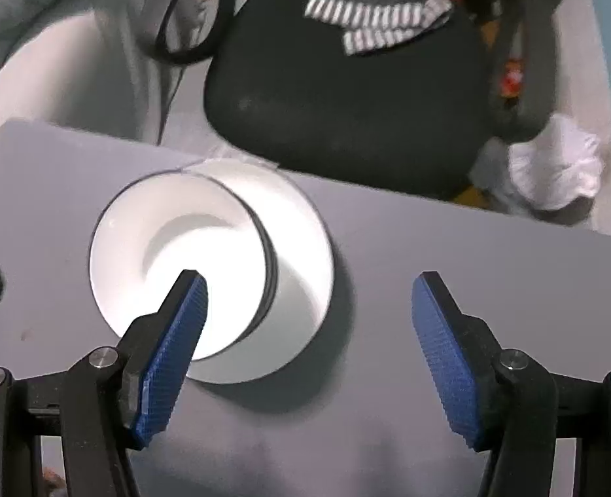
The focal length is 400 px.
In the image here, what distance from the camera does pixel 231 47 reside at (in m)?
0.61

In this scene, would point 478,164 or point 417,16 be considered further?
point 478,164

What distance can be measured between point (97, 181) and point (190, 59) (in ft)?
1.02

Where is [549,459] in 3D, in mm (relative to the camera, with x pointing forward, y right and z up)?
(56, 43, -40)

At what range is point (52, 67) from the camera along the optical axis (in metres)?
0.68

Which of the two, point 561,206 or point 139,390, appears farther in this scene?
point 561,206

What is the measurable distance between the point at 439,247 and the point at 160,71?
991 millimetres

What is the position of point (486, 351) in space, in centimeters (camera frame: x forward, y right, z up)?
(8.5, 4.1, -2.5)

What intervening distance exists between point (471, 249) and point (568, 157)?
492mm

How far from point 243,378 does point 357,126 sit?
1.394 feet

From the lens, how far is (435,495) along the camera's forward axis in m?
0.30

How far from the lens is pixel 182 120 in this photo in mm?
1098

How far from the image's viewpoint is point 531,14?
410 mm

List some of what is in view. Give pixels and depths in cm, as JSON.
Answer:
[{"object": "bowls", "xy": [190, 253], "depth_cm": 24.3}]

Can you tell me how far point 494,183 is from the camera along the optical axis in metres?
0.75

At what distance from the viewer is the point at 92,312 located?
1.134ft

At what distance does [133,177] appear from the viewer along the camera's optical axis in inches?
14.18
